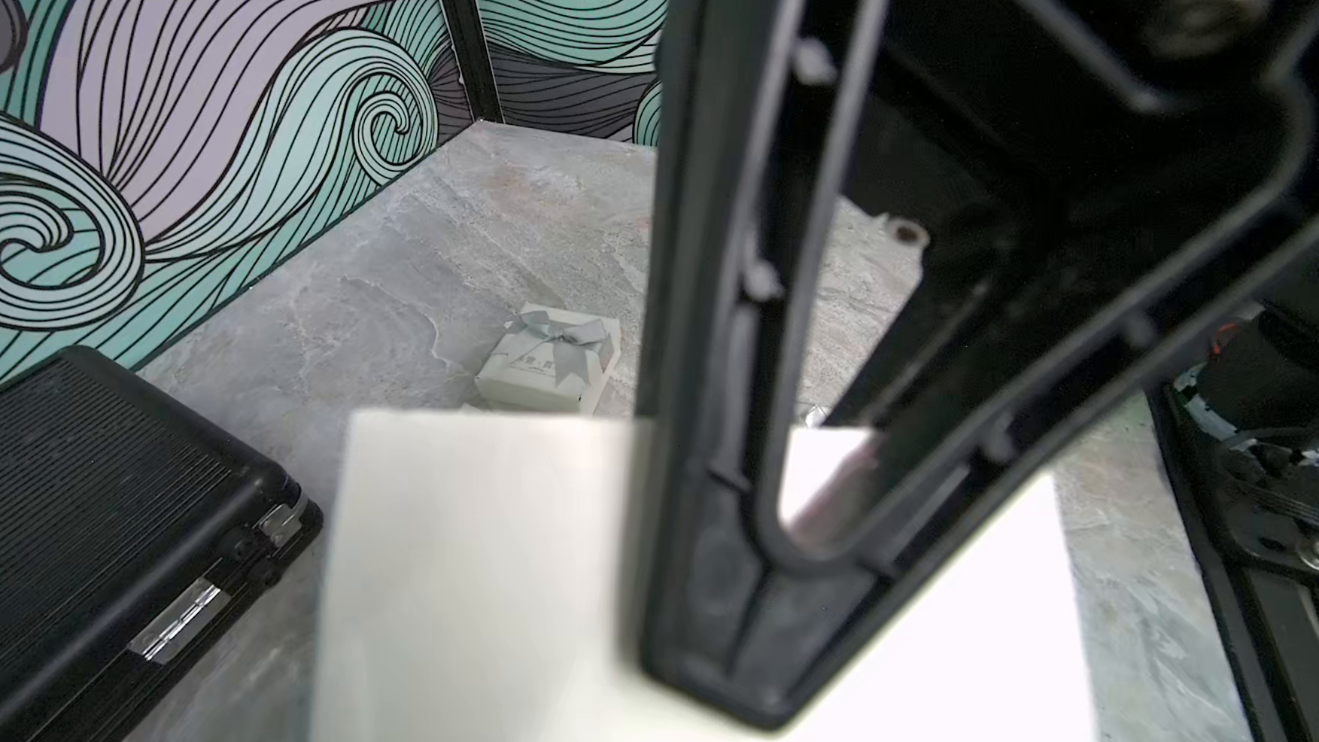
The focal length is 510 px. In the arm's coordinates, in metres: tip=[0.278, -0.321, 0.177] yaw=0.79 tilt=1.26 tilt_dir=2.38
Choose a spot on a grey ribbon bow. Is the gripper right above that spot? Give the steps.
Grey ribbon bow: at (539, 329)
Spot straight below the gripper: (664, 636)
Error right in the picture ≈ -0.094 m
Error up in the picture ≈ 0.225 m
Picture right, in the arm's axes = (cos(yaw), sin(yaw)) = (cos(0.79), sin(0.79)) = (0.704, 0.710)
Picture up, in the arm's axes = (-sin(yaw), cos(yaw)) = (-0.710, 0.704)
Move = error right * picture right + error up * picture up = -0.094 * (0.704, 0.710) + 0.225 * (-0.710, 0.704) = (-0.226, 0.092) m
Target = tip + move = (0.278, -0.321) + (-0.226, 0.092) = (0.052, -0.229) m
Distance to move = sqrt((-0.226)^2 + 0.092^2) = 0.244 m
Lined up (within 0.02 m)? 0.244 >= 0.02, so no
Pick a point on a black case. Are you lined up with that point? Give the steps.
Black case: at (128, 524)
Spot straight below the gripper: (664, 636)
Error right in the picture ≈ -0.263 m
Error up in the picture ≈ 0.083 m
Picture right, in the arm's axes = (cos(yaw), sin(yaw)) = (cos(0.79), sin(0.79)) = (0.704, 0.710)
Picture up, in the arm's axes = (-sin(yaw), cos(yaw)) = (-0.710, 0.704)
Move = error right * picture right + error up * picture up = -0.263 * (0.704, 0.710) + 0.083 * (-0.710, 0.704) = (-0.244, -0.128) m
Target = tip + move = (0.278, -0.321) + (-0.244, -0.128) = (0.034, -0.449) m
Distance to move = sqrt((-0.244)^2 + (-0.128)^2) = 0.276 m
Lined up (within 0.02 m)? 0.276 >= 0.02, so no
